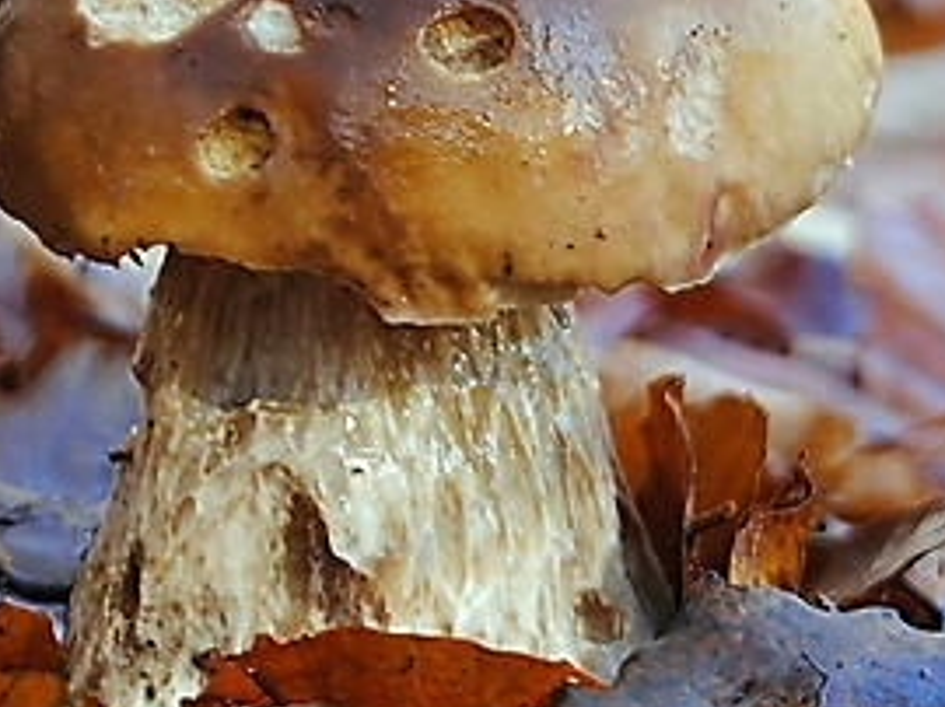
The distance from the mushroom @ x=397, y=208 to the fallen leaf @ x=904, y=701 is 2.8 inches.
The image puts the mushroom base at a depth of 14.0 inches.
